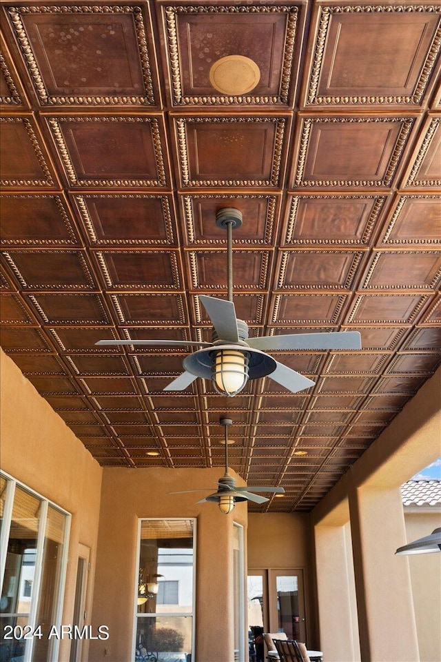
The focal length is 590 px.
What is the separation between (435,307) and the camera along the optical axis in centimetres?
393

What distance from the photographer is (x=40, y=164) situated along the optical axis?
8.92 ft

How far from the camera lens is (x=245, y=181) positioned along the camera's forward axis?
9.24 ft

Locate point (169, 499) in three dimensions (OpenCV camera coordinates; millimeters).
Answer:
(-707, 2321, 8062)

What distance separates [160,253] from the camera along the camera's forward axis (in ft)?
11.1

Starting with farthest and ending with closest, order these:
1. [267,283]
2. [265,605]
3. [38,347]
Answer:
[265,605] → [38,347] → [267,283]

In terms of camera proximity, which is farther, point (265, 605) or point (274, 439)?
point (265, 605)

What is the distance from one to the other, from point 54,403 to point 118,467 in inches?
109

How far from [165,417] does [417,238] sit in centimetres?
355

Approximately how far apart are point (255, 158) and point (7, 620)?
4319mm

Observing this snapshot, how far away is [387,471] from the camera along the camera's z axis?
671 centimetres

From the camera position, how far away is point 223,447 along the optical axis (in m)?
7.15

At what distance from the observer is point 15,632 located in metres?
5.02

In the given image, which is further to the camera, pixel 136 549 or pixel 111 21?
pixel 136 549

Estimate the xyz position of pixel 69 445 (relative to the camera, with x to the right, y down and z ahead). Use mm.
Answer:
(-1671, 1273, 6496)

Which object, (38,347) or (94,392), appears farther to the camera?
(94,392)

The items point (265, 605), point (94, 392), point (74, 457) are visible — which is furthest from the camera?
point (265, 605)

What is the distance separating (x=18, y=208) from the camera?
118 inches

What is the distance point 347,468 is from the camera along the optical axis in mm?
8234

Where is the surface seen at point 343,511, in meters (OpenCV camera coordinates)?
(2.07, 3.04, 9.86)

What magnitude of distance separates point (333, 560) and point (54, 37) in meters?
10.7

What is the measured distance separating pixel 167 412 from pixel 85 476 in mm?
2055

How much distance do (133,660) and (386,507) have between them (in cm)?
368
